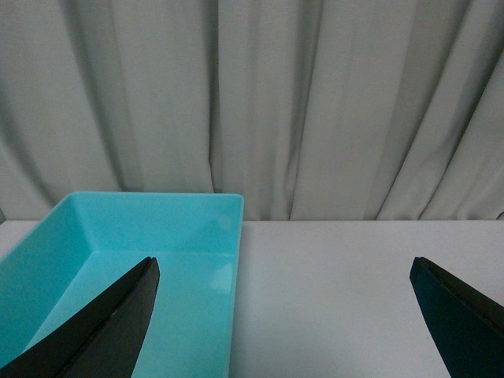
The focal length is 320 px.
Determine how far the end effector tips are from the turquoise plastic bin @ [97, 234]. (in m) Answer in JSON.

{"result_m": 0.431}

